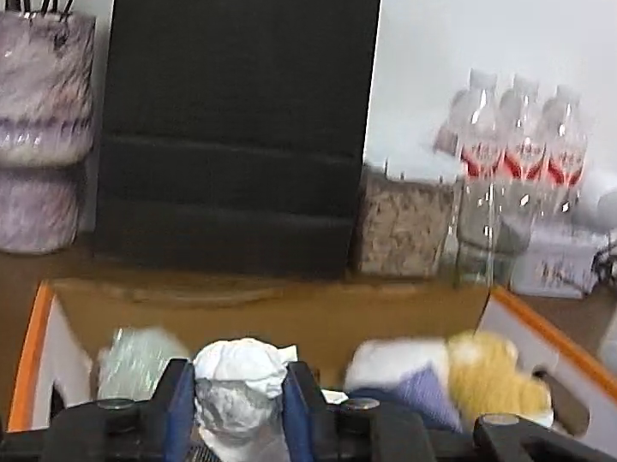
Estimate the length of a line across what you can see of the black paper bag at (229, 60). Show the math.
True size ≈ 25.2 cm
Opposite edges: (109, 48), (370, 76)
Apparent size = √((370 − 109)² + (76 − 48)²) = 262 px
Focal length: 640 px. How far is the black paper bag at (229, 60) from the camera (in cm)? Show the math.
Distance = focal length × true size / apparent size = 640 × 25.2 / 262 = 61.6 cm
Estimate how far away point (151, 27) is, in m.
0.586
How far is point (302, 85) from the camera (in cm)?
60.4
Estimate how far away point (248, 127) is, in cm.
61.4
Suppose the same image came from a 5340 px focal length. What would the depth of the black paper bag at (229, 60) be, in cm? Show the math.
Distance = focal length × true size / apparent size = 5340 × 25.2 / 262 = 513.6 cm
